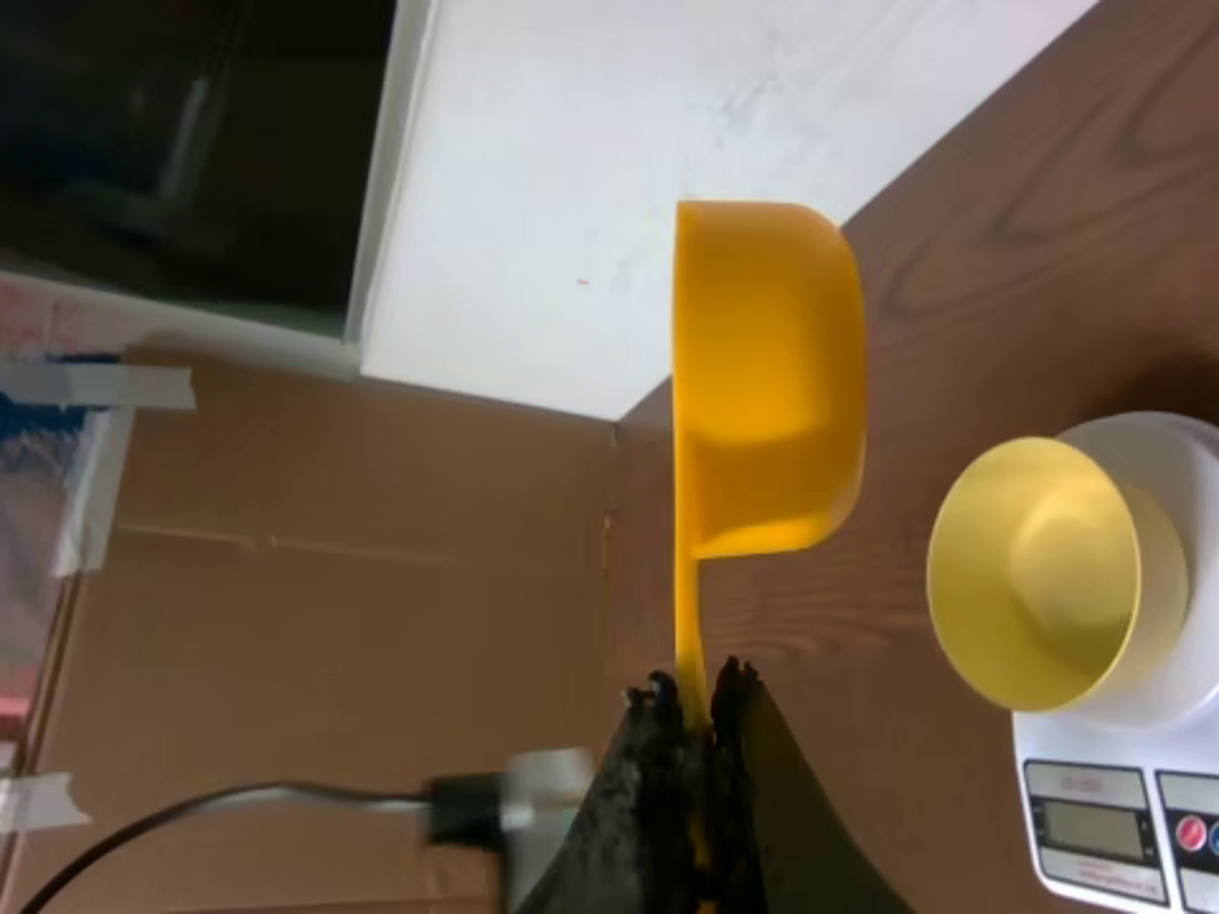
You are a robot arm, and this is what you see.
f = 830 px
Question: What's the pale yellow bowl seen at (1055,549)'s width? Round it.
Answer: roughly 5 inches

